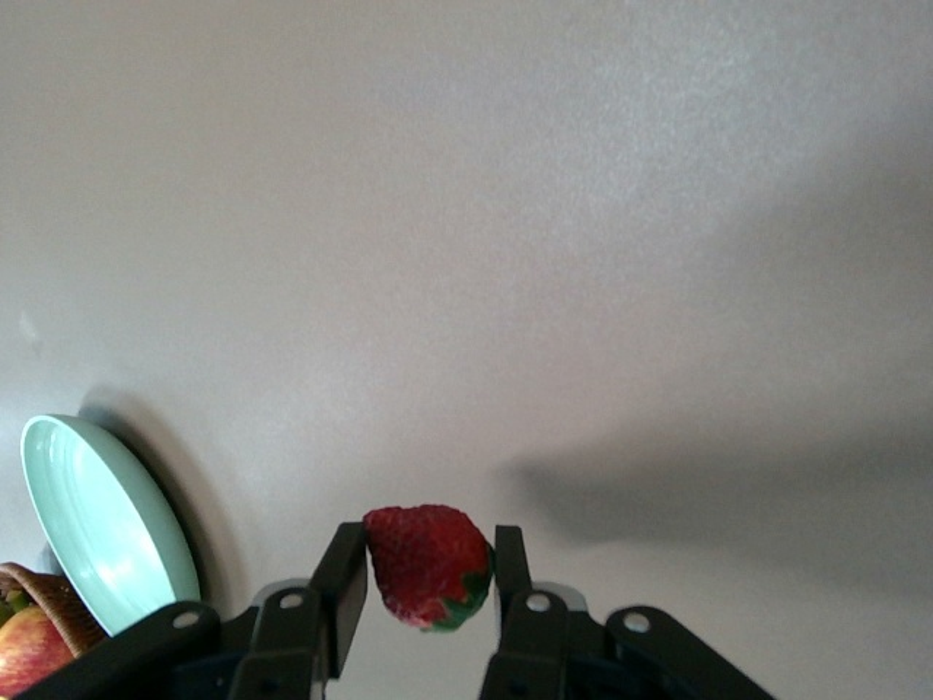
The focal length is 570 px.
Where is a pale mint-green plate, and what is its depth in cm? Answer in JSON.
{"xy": [108, 521], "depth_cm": 42.3}
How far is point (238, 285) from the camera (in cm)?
25.7
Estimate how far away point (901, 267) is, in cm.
12.2
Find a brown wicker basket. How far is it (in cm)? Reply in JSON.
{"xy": [53, 594], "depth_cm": 50.4}
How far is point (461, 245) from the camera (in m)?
0.18
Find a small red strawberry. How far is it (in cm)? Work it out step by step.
Location: (432, 557)
Endpoints: (426, 505), (432, 630)
Size in pixels = √((432 − 426)² + (630 − 505)²) = 125 px
Actual size ≈ 3.2 cm
Depth = focal length × actual size / size in pixels = 570 × 3.2 / 125 = 14.6 cm
